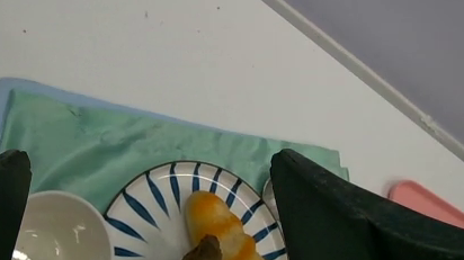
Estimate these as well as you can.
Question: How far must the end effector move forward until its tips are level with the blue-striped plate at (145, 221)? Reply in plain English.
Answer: 4 inches more.

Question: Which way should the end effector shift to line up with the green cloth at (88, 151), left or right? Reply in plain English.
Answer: Looks like left.

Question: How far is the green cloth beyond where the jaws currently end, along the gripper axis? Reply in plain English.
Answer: 6 inches from the fingertips.

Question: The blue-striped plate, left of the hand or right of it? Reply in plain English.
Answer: It's left for the blue-striped plate.

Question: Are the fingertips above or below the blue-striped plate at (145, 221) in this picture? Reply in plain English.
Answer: In the picture, the fingertips are above the blue-striped plate at (145, 221).

